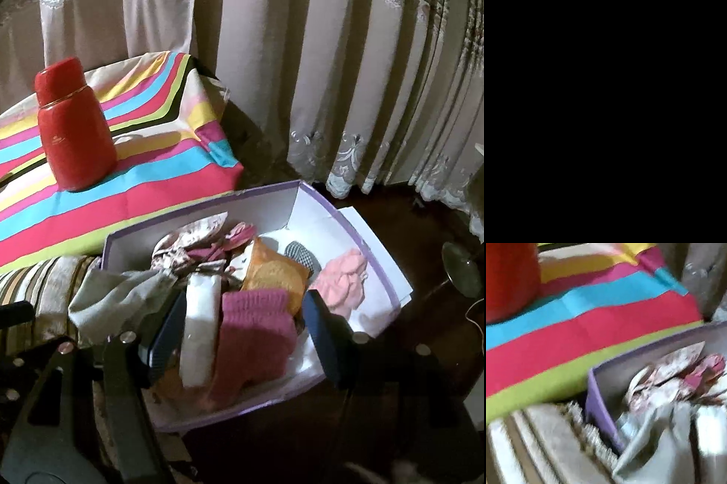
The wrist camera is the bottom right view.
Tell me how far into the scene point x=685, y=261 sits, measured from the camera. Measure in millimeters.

858 mm

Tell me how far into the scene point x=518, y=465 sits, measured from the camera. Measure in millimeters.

147 mm

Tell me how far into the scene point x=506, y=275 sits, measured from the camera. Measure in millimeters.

268 mm

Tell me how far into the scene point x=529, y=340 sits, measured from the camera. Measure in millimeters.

285 mm

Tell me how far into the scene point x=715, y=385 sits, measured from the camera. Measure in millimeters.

326 mm

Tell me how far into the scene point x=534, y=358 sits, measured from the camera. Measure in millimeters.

267 mm

